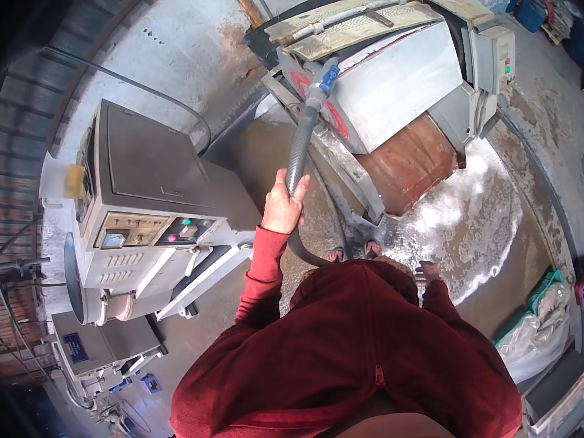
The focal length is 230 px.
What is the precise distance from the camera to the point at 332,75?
360 mm

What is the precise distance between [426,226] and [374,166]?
1.689 ft

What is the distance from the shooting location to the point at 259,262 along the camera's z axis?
1.120 ft

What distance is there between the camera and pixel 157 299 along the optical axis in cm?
110.9

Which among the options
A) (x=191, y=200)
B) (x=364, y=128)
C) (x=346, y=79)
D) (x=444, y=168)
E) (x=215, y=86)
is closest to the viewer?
(x=346, y=79)

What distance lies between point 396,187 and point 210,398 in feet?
3.572

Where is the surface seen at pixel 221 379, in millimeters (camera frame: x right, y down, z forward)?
(-63, 137, 149)

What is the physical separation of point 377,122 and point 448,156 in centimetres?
73.5

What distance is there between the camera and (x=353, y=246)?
4.320ft

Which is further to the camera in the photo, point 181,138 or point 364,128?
point 181,138

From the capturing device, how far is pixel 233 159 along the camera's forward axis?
1.641 metres

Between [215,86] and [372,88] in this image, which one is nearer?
[372,88]

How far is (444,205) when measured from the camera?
44.61 inches

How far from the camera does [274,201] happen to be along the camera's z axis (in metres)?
0.348

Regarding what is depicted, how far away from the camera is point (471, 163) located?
1.101 m

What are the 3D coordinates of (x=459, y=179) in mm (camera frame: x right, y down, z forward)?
(1030, -253, 1089)

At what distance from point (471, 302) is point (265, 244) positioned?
4.862 ft

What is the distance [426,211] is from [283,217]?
117.1cm

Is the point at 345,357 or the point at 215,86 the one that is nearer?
the point at 345,357

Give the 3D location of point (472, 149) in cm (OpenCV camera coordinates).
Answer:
(118.6, -47.4, 107.4)

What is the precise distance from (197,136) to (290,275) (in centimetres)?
136.5

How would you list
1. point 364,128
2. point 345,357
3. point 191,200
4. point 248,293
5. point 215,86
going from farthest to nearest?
point 215,86, point 191,200, point 364,128, point 248,293, point 345,357

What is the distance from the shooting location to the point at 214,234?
90.0cm
